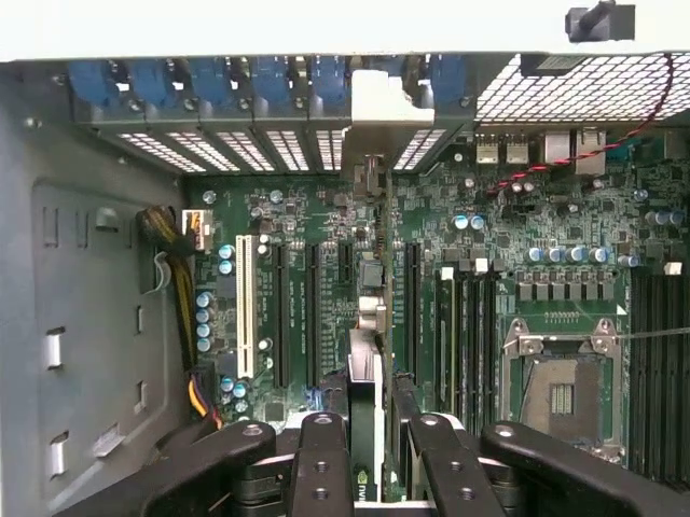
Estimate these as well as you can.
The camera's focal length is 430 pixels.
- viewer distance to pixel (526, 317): 0.264 m
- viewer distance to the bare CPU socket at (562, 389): 0.264 m
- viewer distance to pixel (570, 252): 0.257 m
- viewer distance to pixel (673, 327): 0.262 m
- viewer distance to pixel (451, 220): 0.263 m
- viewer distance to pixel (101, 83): 0.142 m
